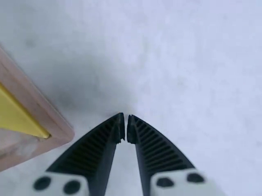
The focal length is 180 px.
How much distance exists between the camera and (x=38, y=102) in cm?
11.5

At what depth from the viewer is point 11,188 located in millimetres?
171

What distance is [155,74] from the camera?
0.359 ft

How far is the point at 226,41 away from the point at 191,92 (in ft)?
0.112

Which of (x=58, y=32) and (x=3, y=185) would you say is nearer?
(x=58, y=32)

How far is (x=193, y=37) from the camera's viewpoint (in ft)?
0.326

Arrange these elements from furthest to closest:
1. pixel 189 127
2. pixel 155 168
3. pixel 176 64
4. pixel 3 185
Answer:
pixel 3 185 > pixel 189 127 > pixel 176 64 > pixel 155 168

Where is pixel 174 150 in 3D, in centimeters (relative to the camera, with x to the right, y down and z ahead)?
(1.9, 2.6, 9.2)

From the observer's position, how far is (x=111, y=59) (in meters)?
0.106

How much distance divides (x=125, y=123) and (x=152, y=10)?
0.237 feet

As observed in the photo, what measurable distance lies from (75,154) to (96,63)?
0.051 metres

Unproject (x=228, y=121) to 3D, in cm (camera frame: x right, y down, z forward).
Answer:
(6.4, 1.6, 12.7)

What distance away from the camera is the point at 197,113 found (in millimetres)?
123

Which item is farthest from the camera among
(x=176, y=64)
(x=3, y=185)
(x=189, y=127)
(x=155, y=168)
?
(x=3, y=185)

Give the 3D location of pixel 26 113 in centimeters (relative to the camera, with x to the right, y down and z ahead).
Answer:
(-7.0, 1.0, 11.8)

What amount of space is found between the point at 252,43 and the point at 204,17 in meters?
0.033

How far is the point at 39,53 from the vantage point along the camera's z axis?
0.107 metres

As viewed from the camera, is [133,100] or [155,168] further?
[133,100]

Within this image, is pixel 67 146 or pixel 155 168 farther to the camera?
pixel 67 146

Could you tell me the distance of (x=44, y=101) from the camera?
0.388ft

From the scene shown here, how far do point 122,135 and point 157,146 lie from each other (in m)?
0.037

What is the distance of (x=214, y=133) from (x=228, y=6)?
0.269 feet

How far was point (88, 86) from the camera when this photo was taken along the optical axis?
0.115m
